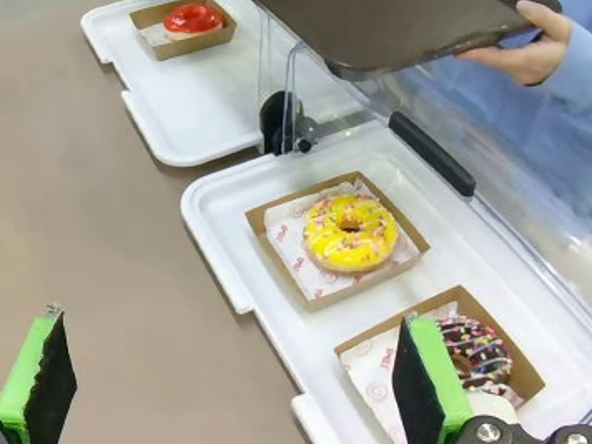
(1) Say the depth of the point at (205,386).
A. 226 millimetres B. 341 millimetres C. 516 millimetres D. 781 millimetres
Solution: C
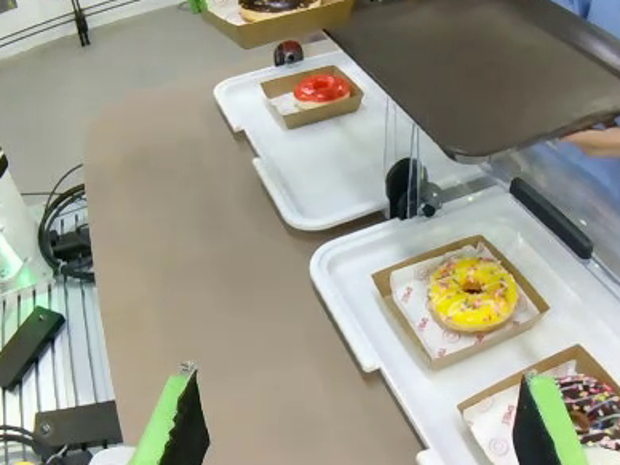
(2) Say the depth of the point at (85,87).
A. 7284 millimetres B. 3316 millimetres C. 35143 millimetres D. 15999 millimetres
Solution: B
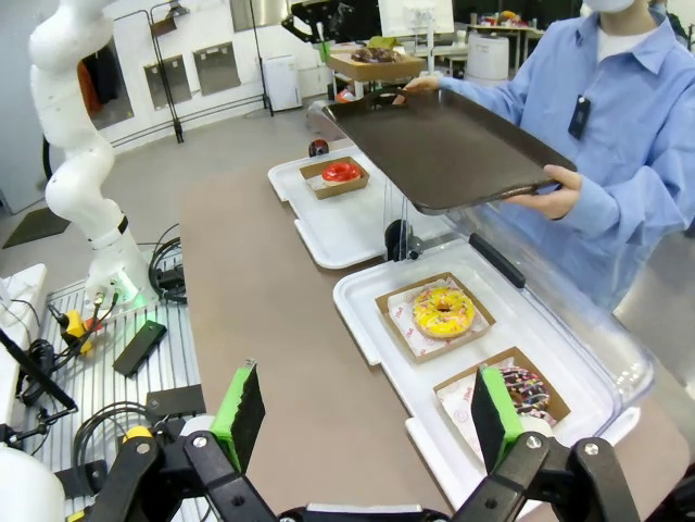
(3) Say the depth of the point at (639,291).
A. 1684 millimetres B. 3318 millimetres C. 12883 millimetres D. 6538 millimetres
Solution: A
